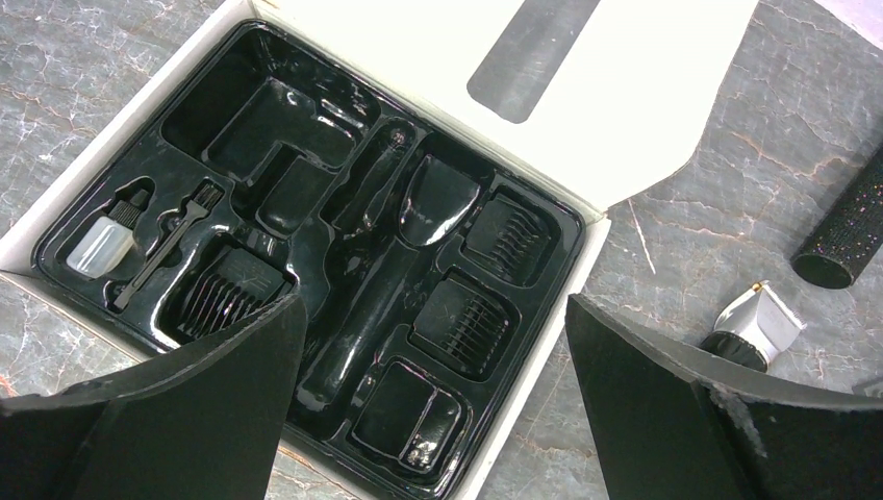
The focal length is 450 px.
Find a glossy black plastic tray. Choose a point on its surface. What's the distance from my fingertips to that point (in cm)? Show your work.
Where the fingertips would meet: pixel (435, 303), depth ≈ 14.9 cm
Glossy black plastic tray: pixel (369, 219), depth ≈ 26.5 cm
Forward = object depth - fingertip depth = 26.5 - 14.9 = 11.6 cm
Right of the fingertips ≈ -4.0 cm
Down from the fingertips ≈ -3.6 cm
Straight-line distance = sqrt(forward^2 + right^2 + down^2) = sqrt(11.6^2 + (-4.0)^2 + (-3.6)^2) = 12.8 cm
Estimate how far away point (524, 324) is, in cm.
25.9
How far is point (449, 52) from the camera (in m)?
0.285
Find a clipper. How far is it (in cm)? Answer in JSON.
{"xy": [758, 325], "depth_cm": 30.2}
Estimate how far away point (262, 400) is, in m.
0.113
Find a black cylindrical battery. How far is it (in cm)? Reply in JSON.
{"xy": [832, 257], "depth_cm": 32.7}
